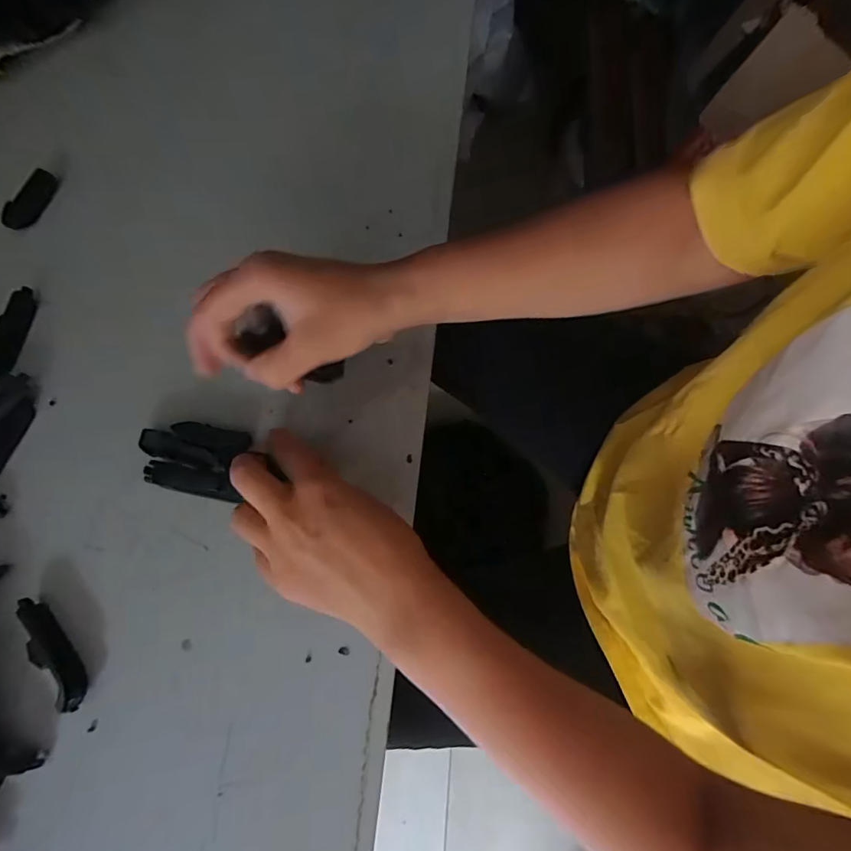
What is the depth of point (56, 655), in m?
0.296
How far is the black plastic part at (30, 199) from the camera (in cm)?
37.0
